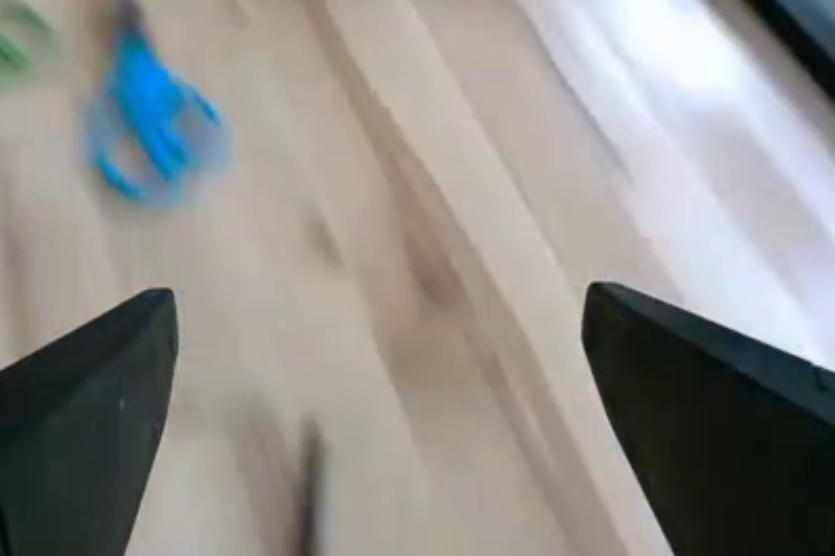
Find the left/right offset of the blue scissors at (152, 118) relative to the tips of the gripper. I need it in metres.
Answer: Left 0.092 m.
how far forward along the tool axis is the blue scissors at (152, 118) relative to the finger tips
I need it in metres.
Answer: Approximately 0.204 m.
